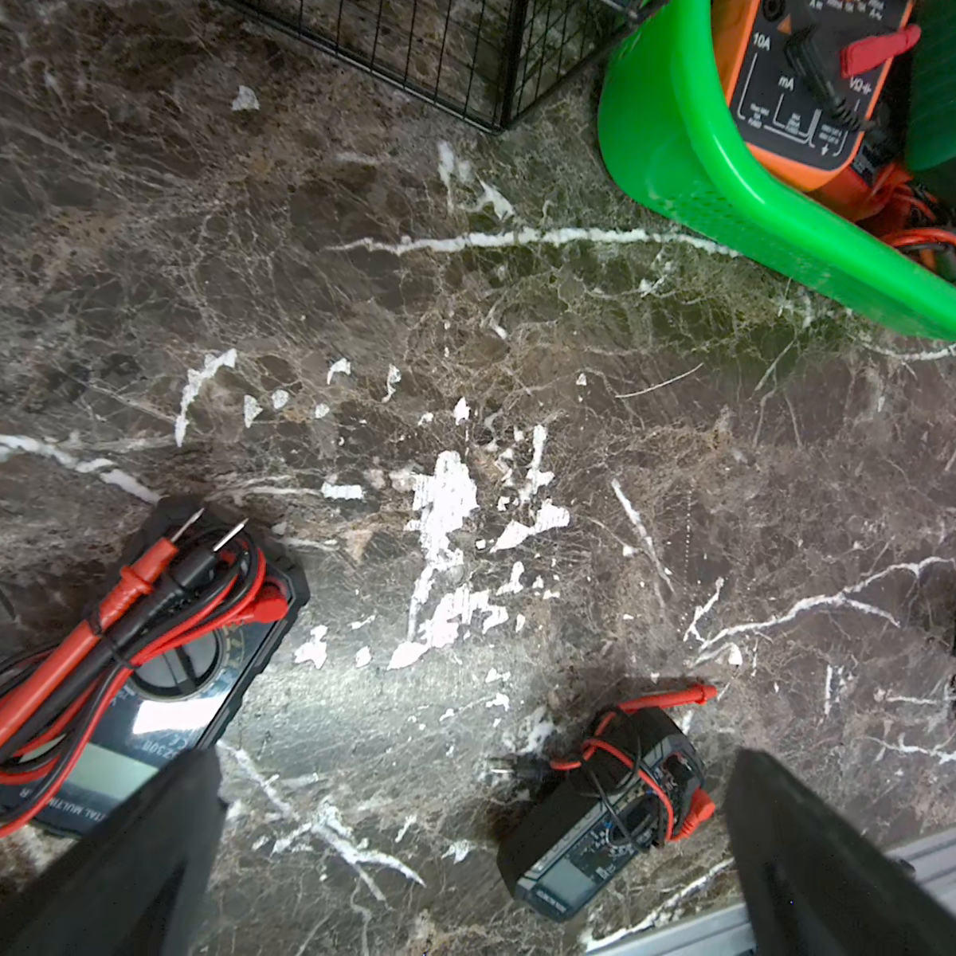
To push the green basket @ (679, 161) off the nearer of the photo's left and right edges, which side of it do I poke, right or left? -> Left
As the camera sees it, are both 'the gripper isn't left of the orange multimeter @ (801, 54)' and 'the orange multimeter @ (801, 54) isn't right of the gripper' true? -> No
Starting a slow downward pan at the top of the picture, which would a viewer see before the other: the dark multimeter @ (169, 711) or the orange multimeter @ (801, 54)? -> The orange multimeter
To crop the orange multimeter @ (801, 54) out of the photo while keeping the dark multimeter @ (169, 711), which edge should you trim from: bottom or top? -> Top
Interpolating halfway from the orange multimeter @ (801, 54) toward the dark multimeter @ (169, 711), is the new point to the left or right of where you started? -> Left
